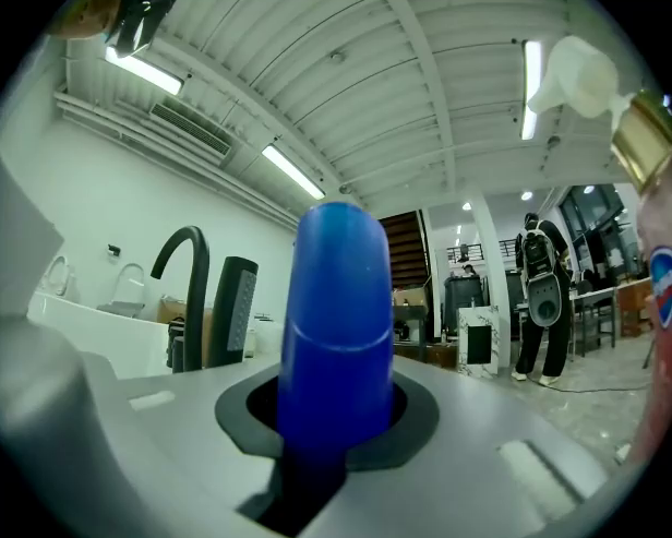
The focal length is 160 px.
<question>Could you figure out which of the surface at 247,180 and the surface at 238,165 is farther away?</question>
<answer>the surface at 247,180</answer>
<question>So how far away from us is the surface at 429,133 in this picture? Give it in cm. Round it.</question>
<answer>157cm</answer>
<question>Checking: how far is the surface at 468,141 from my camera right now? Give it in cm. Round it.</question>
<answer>149cm</answer>
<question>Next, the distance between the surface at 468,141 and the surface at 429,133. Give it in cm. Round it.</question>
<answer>57cm</answer>
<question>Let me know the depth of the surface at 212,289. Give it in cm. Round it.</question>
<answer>212cm</answer>
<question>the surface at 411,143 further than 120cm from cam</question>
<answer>yes</answer>
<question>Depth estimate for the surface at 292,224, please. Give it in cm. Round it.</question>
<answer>334cm</answer>
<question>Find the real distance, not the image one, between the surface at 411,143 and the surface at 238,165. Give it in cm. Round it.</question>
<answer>259cm</answer>
